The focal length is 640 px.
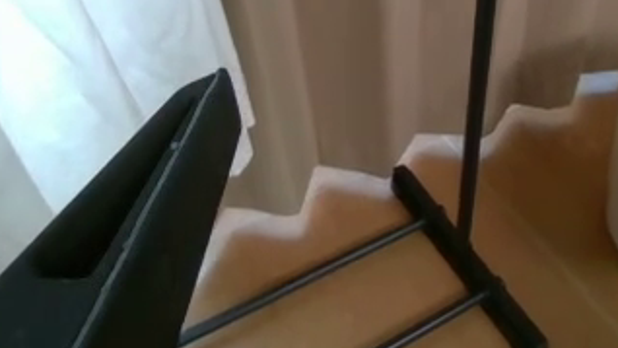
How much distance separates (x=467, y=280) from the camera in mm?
953

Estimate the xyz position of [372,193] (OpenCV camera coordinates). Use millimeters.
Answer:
(114, 33, 1119)

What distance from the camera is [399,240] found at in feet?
3.399

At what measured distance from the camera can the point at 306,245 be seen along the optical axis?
105.7 centimetres

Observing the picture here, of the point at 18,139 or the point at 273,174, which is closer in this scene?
the point at 18,139

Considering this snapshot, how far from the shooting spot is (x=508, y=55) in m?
1.051

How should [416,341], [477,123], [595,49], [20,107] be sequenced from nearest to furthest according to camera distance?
[20,107] → [477,123] → [416,341] → [595,49]

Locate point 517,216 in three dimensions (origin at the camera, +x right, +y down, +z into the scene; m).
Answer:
(0.354, 0.074, 1.039)

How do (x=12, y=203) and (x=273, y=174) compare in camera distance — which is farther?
(x=273, y=174)

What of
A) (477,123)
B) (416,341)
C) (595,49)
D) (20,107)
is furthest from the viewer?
(595,49)

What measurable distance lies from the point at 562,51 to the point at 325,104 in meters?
0.444

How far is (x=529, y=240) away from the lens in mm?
1005

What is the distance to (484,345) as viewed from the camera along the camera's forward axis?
35.08 inches

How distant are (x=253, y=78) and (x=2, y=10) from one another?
444 mm

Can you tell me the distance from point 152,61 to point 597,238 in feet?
2.473

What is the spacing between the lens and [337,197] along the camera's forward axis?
3.682 feet

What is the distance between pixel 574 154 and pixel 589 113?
130 millimetres

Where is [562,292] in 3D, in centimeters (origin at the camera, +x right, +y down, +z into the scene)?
(38.7, 18.4, 93.0)

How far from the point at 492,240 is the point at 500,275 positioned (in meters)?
0.069

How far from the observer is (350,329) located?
3.087 feet

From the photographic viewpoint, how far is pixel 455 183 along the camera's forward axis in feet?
3.626

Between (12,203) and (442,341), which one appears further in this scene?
(442,341)

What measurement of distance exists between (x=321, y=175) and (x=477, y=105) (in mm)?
447
